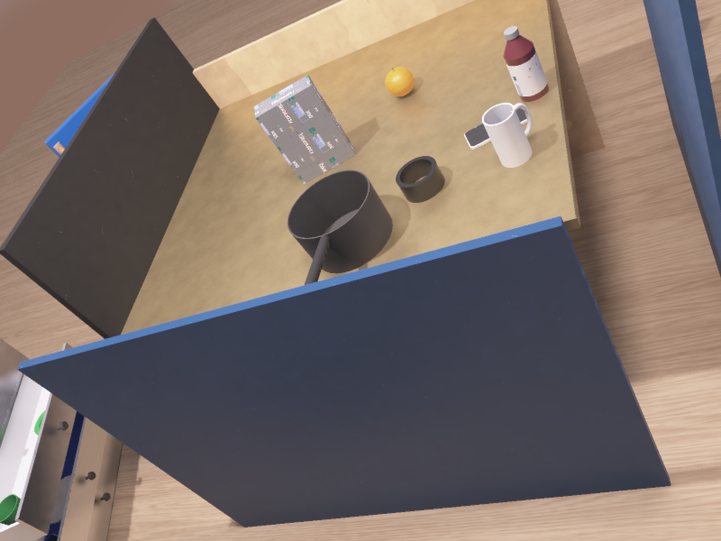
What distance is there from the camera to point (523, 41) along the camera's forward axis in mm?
1438

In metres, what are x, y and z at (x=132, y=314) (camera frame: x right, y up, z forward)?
(-0.588, -0.112, 1.748)

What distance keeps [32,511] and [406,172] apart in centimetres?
131.7

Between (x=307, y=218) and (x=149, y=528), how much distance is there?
126.1 cm

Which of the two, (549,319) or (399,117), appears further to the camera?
(399,117)

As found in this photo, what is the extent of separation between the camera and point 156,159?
6.547 feet

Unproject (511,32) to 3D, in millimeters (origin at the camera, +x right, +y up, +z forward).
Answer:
(317, 499, 1426)

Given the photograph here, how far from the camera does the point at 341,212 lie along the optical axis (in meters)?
1.566

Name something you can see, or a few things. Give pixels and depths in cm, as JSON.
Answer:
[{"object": "box", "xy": [305, 130], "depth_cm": 166.1}]

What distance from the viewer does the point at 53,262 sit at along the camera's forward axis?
5.186ft

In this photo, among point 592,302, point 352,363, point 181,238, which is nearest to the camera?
point 592,302

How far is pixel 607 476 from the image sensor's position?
4.909 ft

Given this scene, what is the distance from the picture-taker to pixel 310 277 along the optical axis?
1251 millimetres

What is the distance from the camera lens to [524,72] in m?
1.466

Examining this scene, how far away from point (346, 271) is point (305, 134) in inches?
16.56

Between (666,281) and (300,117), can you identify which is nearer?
(300,117)

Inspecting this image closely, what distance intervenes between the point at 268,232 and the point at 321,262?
43.3 cm

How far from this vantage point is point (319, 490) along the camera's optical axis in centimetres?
172.7
